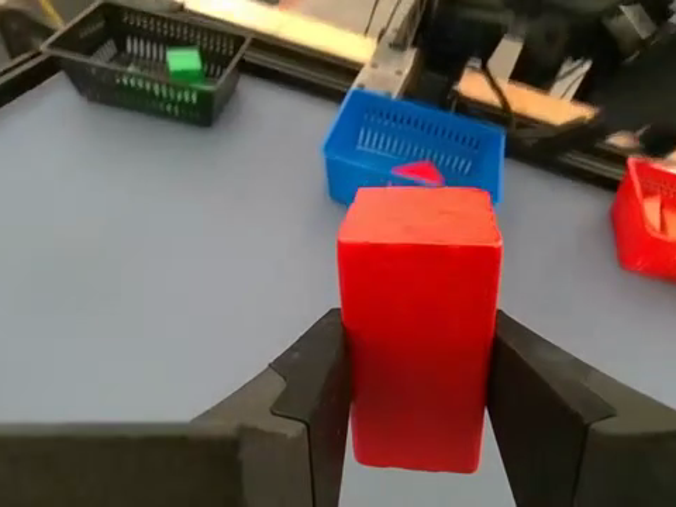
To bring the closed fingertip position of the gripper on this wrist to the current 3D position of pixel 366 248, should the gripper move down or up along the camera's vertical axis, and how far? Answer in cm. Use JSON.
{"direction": "up", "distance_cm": 2.1}

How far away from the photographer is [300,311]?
334 mm

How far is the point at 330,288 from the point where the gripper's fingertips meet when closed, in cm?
24.4

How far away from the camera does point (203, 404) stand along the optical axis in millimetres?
282

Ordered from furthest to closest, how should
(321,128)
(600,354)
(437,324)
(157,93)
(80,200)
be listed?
(321,128) > (157,93) > (80,200) > (600,354) > (437,324)

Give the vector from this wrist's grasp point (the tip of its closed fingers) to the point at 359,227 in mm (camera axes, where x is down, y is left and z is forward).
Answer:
(-25, 14, -19)

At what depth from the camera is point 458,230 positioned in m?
0.084

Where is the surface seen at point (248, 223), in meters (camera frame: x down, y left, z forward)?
(-0.025, 0.073, 0.384)

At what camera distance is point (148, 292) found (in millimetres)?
329

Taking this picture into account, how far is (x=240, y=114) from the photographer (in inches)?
18.82

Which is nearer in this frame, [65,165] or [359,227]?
[359,227]

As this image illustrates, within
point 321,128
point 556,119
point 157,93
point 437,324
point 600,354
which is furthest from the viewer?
point 556,119

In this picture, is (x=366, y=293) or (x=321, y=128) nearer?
(x=366, y=293)

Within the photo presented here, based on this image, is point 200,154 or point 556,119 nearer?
point 200,154

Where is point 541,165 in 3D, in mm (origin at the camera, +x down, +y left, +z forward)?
(-98, -226, 490)

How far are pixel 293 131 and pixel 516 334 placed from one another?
418 millimetres

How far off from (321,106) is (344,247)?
45.4 cm

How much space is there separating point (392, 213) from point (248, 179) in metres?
0.342

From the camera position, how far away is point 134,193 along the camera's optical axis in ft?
1.272

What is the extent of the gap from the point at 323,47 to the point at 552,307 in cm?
41.5

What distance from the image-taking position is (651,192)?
17.09 inches

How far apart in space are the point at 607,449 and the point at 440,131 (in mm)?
417

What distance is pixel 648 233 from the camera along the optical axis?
0.368 m

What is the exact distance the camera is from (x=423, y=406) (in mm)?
96

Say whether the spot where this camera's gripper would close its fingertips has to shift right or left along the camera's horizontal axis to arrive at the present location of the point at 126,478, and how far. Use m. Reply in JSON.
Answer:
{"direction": "left", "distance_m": 0.035}

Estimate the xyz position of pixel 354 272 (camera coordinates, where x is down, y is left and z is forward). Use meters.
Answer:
(0.004, -0.003, 0.086)

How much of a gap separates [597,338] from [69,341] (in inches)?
15.04
